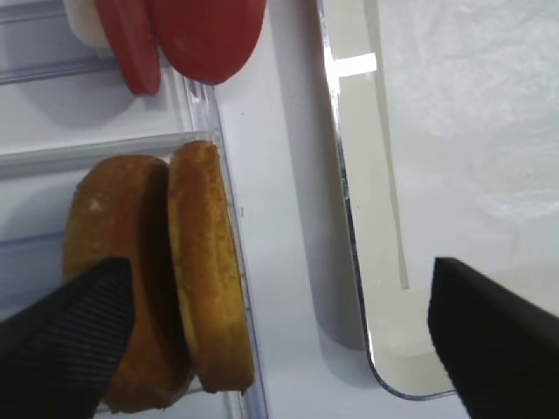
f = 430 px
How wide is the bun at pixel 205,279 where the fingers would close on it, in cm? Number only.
1.9

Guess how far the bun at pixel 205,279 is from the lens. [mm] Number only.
119

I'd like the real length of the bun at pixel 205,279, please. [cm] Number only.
8.0

